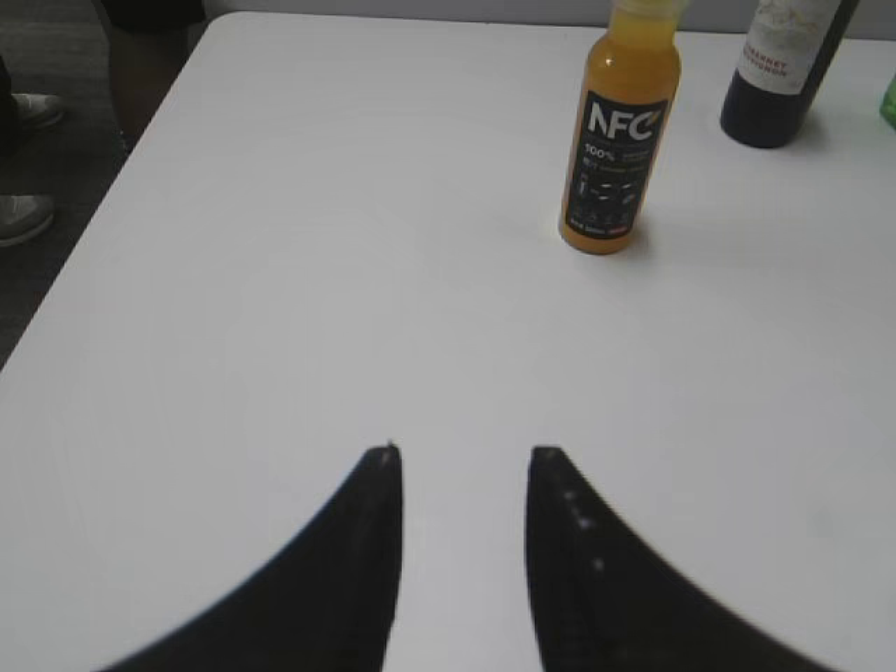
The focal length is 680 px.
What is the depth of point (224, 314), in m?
0.44
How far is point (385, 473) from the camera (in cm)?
10.5
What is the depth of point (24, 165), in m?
1.65
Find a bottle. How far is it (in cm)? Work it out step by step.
Pixel: (794, 35)
Opposite edges: (746, 47), (821, 81)
Apparent size = sqrt((821 - 746)^2 + (81 - 47)^2) = 82 px
Real size: about 5.8 cm
Depth = focal length * real size / apparent size = 680 * 5.8 / 82 = 48.1 cm
